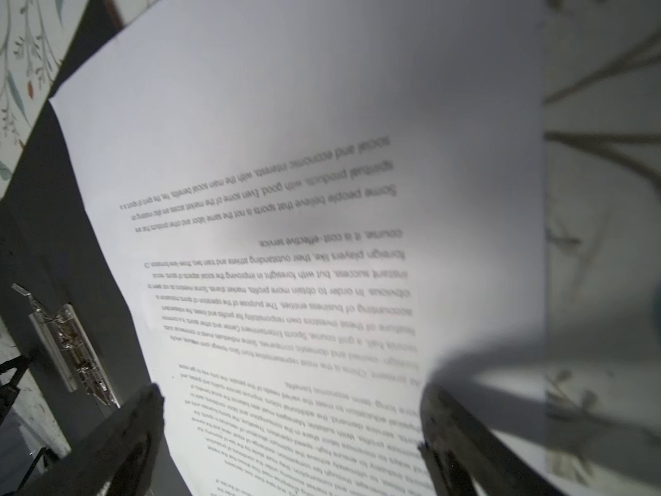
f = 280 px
Q1. How far away does the files at pixel column 318, row 172 sit from the point where this was shot?
A1. Its depth is about 0.091 meters.

Q2. How far does the surface at column 98, row 230 lie from the point of view of this shot?
A2. The depth is 0.157 meters.

Q3. I'm checking: the surface at column 336, row 447 further than 0.07 meters from the camera?
A3. yes

Q4. Could you estimate how much farther the surface at column 16, row 250 is from the camera than the surface at column 288, row 404?
A4. Approximately 0.096 meters.

Q5. Which one is closer to the lens, the surface at column 458, row 413 or the surface at column 135, row 149, in this image?
A5. The surface at column 458, row 413, it seems.

Q6. How far would I have to move to get from the files at pixel column 318, row 172 to the surface at column 135, row 149 in a straight line?
A6. Looks like 0.097 meters.

Q7. What's the as-the-crow-flies distance from the surface at column 458, row 413 to the surface at column 560, row 378?
A7. Somewhere around 0.028 meters.

Q8. the depth at the surface at column 560, row 378?
A8. Roughly 0.084 meters.

